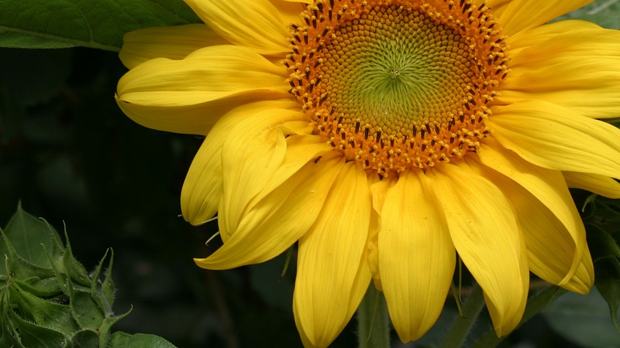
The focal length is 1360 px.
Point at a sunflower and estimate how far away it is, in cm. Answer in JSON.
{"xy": [405, 82], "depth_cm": 39.7}
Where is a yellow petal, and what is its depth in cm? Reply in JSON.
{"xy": [334, 261], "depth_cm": 34.1}
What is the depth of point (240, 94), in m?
0.366
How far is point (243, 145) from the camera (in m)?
0.348
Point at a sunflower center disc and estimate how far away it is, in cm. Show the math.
Pixel: (397, 72)
Edges: (286, 58), (498, 82)
Apparent size = √((498 - 286)² + (82 - 58)²) = 213 px
Physical size ≈ 6.1 cm
Distance from the camera = focal length × physical size / apparent size = 1360 × 6.1 / 213 = 38.9 cm
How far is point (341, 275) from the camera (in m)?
0.339
